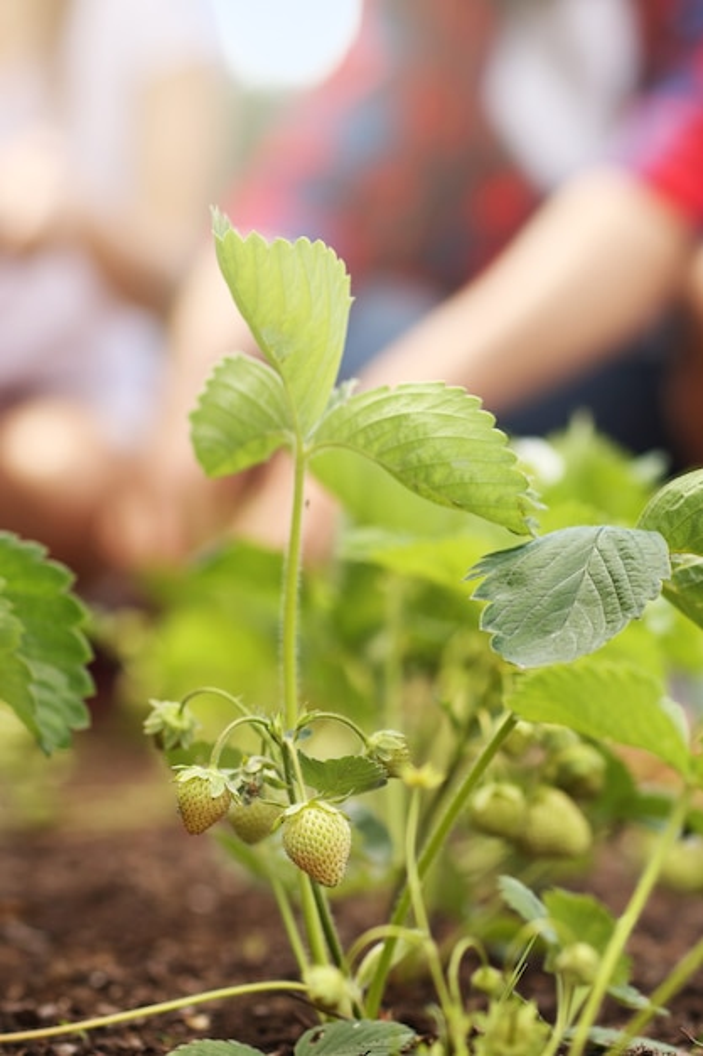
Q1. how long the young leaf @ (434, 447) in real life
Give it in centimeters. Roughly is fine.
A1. Roughly 6 centimeters at its longest.

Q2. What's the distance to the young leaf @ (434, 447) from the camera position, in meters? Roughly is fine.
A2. Depth: 0.48 meters.

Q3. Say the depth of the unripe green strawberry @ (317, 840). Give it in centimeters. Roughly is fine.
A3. About 45 centimeters from the camera.

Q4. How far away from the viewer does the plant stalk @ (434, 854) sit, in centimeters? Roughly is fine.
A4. Roughly 50 centimeters.

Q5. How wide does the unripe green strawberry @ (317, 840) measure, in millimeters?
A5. Somewhere near 16 millimeters.

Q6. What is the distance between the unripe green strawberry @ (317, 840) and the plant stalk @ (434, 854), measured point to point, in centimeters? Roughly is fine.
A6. roughly 6 centimeters

